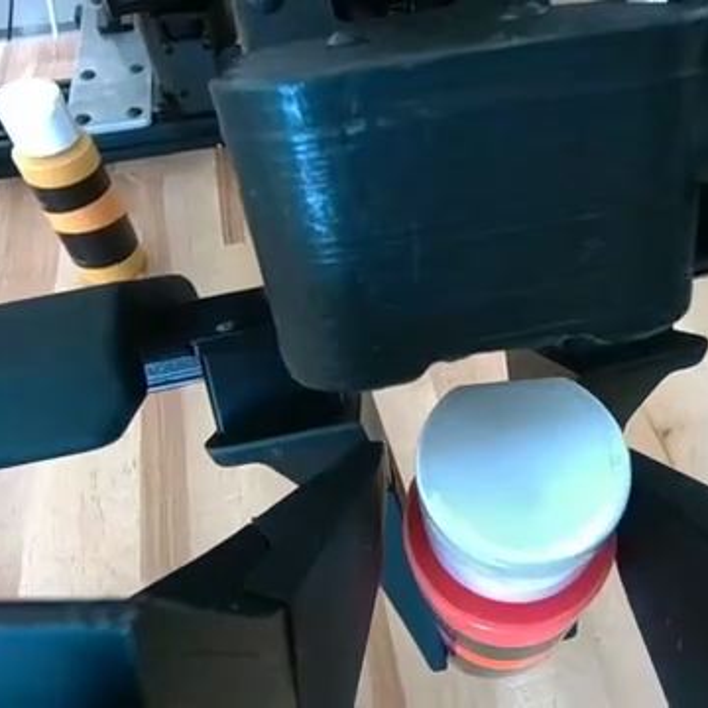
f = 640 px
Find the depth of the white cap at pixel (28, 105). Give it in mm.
261

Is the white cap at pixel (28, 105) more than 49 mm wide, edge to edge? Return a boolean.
False

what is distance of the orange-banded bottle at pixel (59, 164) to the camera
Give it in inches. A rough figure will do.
11

